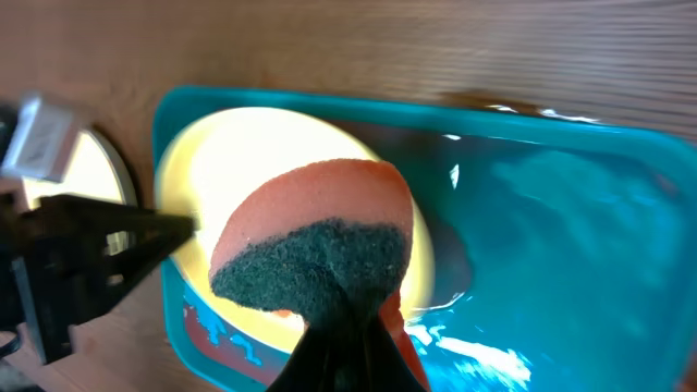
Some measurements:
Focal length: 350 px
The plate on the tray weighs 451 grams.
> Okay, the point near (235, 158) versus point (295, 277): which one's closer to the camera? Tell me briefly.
Going with point (295, 277).
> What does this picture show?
A black gripper holds a red and dark cloth over a pale yellow plate on a wet turquoise tray, which sits on a brown wooden table.
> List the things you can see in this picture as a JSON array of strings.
["tray", "plate", "cloth", "gripper", "table"]
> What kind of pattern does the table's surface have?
Wood grain
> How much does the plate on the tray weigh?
The plate on the tray weighs 451 grams.
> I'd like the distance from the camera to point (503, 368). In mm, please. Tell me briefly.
Maybe 248 mm.
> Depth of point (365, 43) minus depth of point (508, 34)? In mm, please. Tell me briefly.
Estimated 38 mm.
